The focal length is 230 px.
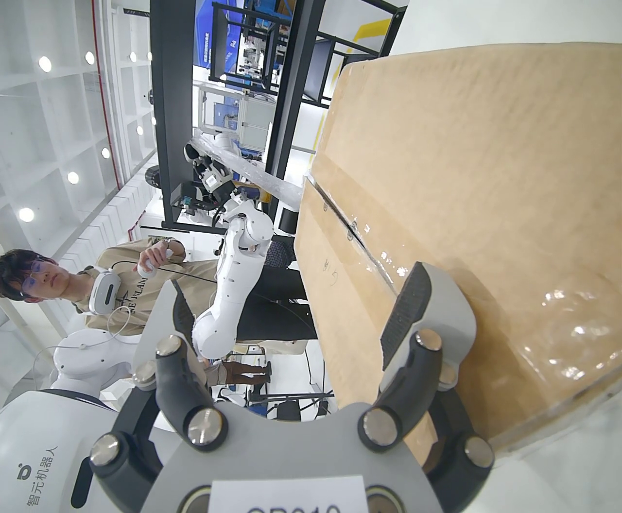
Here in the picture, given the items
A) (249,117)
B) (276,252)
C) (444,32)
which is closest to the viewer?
(444,32)

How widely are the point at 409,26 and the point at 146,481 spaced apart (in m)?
0.61

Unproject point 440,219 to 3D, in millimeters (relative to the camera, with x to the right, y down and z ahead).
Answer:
(71, -21, 114)

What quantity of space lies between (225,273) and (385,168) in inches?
19.65

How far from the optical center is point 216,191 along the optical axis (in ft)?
1.83

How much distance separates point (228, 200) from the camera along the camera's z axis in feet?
1.84

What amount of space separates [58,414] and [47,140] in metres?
4.68

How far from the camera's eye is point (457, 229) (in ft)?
0.34

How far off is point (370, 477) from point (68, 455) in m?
0.52

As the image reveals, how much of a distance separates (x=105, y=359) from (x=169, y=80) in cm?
68.0

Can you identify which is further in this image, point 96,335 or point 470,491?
point 96,335

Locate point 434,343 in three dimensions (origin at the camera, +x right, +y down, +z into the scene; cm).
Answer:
(4.2, 2.6, 7.3)

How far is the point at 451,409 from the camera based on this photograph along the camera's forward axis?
7.6cm

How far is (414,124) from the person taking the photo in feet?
0.44

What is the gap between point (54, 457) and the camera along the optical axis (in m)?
0.31

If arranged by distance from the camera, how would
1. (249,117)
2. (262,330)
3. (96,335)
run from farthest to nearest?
1. (249,117)
2. (262,330)
3. (96,335)

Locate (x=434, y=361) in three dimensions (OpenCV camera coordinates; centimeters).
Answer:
(4.1, 3.0, 7.0)

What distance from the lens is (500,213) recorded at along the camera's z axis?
0.09m

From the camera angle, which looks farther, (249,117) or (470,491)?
(249,117)

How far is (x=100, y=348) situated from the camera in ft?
1.61

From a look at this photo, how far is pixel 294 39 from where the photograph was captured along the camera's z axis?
0.73 m

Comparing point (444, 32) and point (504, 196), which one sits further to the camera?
point (444, 32)
